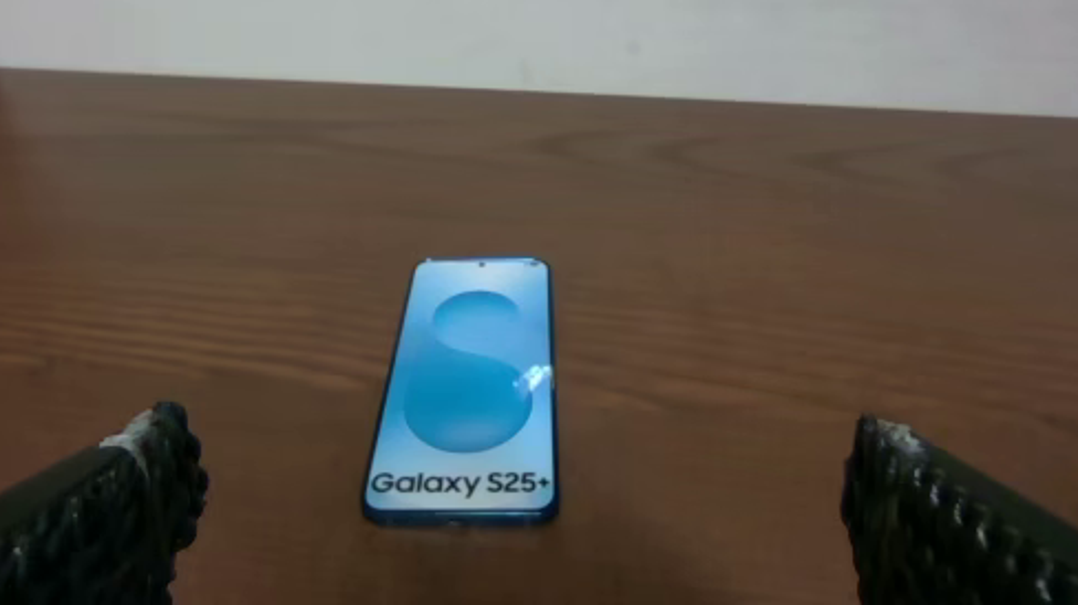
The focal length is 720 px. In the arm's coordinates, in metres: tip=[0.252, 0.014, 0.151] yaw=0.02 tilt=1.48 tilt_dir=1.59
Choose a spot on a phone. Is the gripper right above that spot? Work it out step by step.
Phone: pixel (462, 464)
Going straight down, the gripper lands: below the picture
Offset right in the picture ≈ -0.024 m
Offset up in the picture ≈ 0.123 m
Picture right, in the arm's axes = (cos(yaw), sin(yaw)) = (cos(0.02), sin(0.02)) = (1.000, 0.020)
Picture up, in the arm's axes = (-sin(yaw), cos(yaw)) = (-0.020, 1.000)
Move = offset right × picture right + offset up × picture up = -0.024 × (1.000, 0.020) + 0.123 × (-0.020, 1.000) = (-0.026, 0.123) m
Target = tip + move = (0.252, 0.014) + (-0.026, 0.123) = (0.226, 0.137) m
Length of the move = √((-0.026)² + 0.123²) = 0.126 m
Lined up (within 0.02 m)? 0.126 ≥ 0.02, so no
